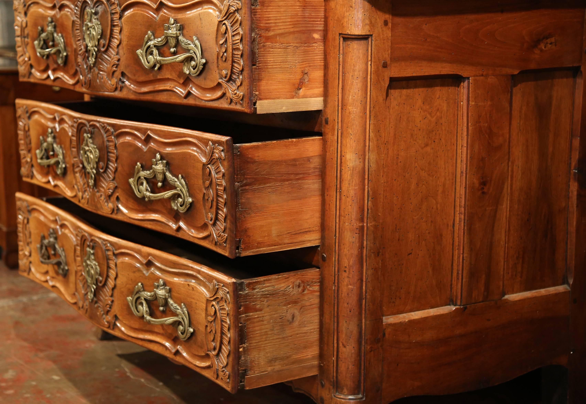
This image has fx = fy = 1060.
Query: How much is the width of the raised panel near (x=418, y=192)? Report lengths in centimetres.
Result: 17.8 centimetres.
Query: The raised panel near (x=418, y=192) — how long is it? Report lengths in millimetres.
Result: 477 millimetres.
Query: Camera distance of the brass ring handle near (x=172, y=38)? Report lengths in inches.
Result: 85.3 inches.
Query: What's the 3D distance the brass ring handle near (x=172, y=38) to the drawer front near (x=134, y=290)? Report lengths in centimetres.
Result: 57.4 centimetres.
